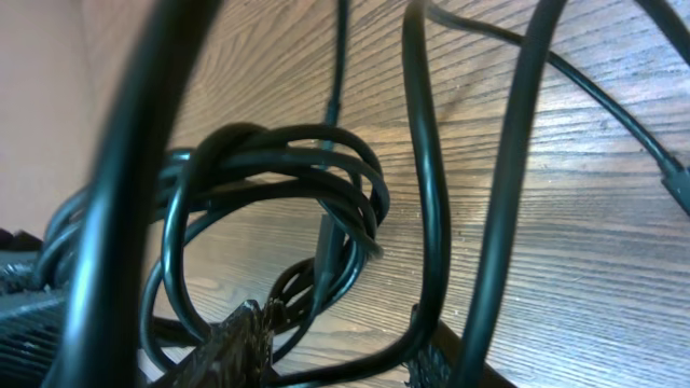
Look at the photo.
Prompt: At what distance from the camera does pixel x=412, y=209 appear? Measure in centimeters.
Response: 24.7 cm

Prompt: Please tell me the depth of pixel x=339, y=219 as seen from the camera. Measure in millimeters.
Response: 130 mm

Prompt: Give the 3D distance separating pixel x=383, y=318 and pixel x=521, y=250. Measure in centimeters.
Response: 12.4 cm

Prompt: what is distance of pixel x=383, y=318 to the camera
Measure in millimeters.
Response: 278 mm

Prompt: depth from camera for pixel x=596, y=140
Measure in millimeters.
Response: 171 mm

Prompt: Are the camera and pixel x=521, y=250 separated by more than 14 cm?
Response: yes

